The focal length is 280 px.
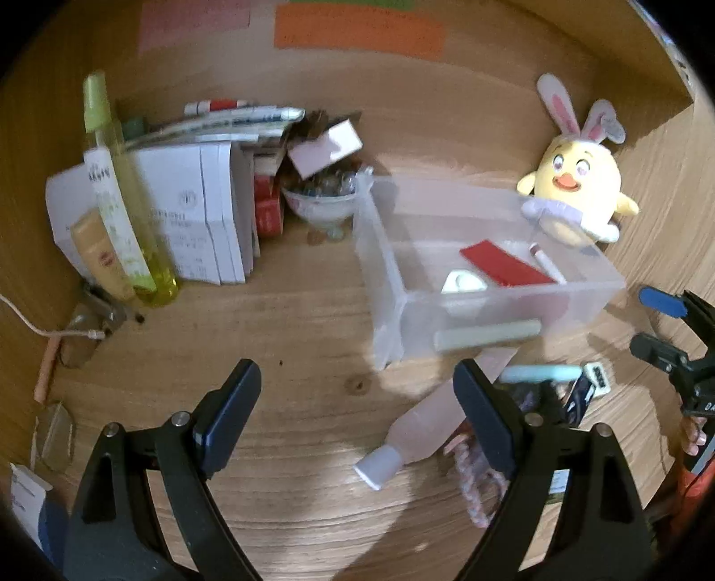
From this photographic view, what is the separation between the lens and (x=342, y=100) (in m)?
0.280

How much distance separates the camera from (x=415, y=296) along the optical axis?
0.468 feet

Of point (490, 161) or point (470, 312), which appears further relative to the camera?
point (490, 161)

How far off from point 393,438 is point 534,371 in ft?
0.383

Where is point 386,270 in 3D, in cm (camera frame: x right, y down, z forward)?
(1.7, -1.1, 15.8)

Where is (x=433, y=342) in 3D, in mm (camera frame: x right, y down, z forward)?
(54, 38, 186)

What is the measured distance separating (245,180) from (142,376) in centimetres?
18.8

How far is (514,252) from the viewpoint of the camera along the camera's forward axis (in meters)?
0.317

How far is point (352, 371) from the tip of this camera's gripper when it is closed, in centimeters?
6.7

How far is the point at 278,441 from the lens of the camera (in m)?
0.151

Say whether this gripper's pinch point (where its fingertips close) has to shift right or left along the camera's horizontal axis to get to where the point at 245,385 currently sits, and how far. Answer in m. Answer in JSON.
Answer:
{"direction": "left", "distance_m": 0.040}

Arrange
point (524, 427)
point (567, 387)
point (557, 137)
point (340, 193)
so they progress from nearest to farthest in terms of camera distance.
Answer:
point (524, 427), point (567, 387), point (340, 193), point (557, 137)

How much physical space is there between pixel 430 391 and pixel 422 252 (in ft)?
0.531

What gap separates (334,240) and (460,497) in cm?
26.9

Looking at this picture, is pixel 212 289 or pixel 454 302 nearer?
pixel 454 302

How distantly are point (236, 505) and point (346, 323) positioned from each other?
0.535 feet

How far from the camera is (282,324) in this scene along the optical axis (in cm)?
21.8

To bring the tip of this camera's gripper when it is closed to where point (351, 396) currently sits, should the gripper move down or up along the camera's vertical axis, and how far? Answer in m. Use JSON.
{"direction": "down", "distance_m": 0.039}

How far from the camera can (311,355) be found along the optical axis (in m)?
0.200

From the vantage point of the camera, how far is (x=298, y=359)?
0.196 metres

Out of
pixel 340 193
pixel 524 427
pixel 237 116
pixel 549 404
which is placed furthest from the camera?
pixel 340 193

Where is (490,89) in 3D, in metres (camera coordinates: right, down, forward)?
(0.190, -0.286, 0.281)

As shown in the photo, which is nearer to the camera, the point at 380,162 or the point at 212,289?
the point at 212,289

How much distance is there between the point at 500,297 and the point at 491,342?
70 mm

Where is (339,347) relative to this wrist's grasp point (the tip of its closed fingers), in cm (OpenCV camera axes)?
(-1.4, 1.0, 7.6)

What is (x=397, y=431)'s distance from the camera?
151 millimetres

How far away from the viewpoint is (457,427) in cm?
15.1
